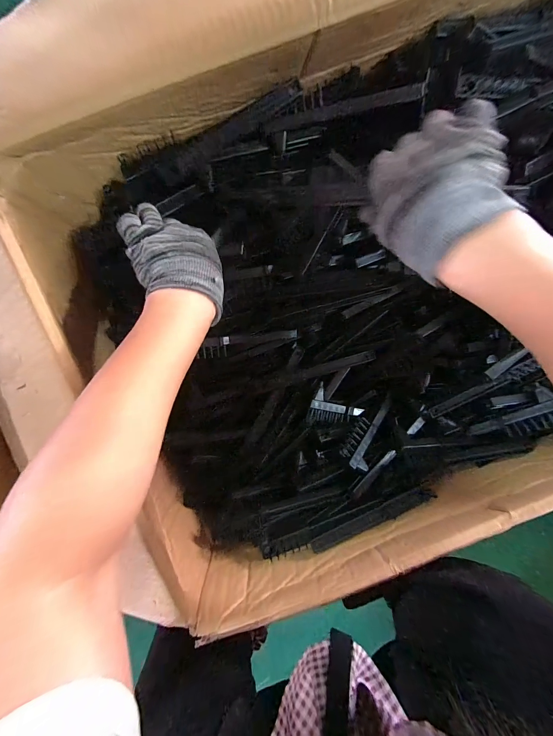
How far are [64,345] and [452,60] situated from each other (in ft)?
1.614

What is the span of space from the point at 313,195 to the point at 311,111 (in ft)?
0.282

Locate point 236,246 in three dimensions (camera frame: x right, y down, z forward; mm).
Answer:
(-55, -165, 398)

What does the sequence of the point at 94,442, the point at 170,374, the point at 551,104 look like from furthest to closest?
the point at 551,104
the point at 170,374
the point at 94,442

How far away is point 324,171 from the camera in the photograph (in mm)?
360

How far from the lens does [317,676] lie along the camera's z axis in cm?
33.1

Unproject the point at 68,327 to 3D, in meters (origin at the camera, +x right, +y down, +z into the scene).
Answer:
(-0.249, -0.048, 0.350)

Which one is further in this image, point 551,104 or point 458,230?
point 551,104

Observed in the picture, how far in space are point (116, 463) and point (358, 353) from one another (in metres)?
0.358

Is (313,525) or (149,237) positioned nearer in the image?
(149,237)

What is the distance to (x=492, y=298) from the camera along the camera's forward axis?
194mm

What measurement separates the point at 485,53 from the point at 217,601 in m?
0.654

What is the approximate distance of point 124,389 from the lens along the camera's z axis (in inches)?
8.07

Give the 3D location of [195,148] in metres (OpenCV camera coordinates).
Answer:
(-0.093, -0.253, 0.338)

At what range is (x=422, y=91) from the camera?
0.325 meters

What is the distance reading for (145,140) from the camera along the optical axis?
1.025ft

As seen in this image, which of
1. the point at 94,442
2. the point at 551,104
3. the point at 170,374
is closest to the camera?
the point at 94,442

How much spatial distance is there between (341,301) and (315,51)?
0.261 m

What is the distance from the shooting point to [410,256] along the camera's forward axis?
0.690 feet

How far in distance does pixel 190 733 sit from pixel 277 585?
139 mm

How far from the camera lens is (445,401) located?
427mm

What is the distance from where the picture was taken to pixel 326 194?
37.1 centimetres

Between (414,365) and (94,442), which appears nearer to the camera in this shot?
(94,442)
